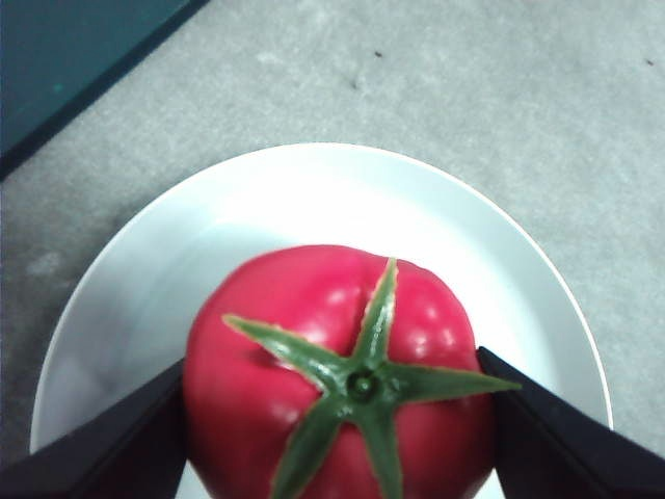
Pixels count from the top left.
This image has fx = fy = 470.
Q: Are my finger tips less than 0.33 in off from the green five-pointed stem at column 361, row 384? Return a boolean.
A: False
